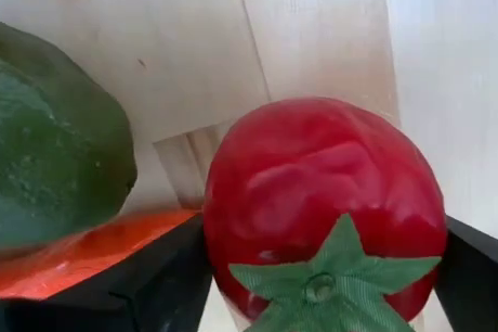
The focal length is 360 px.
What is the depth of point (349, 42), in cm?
11.7
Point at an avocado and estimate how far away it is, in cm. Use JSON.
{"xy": [27, 150], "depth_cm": 7.6}
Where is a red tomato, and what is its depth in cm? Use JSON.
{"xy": [325, 215], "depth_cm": 7.4}
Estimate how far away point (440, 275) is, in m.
0.093
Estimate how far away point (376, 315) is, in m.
0.080
